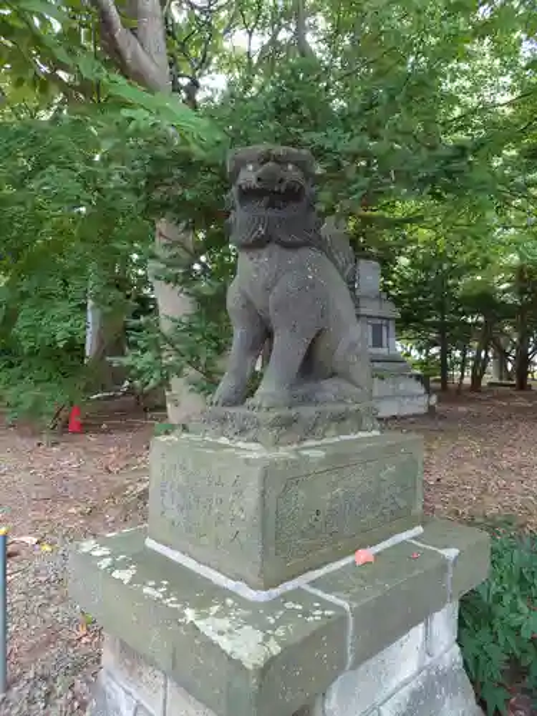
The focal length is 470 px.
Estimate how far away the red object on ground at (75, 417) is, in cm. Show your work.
Endpoints: (75, 405), (75, 433)
Real span: about 37.8 cm
Span in pixels = 433 - 405 = 28 px
Depth = focal length * real span / span in pixels = 470 * 37.8 / 28 = 634.5 cm
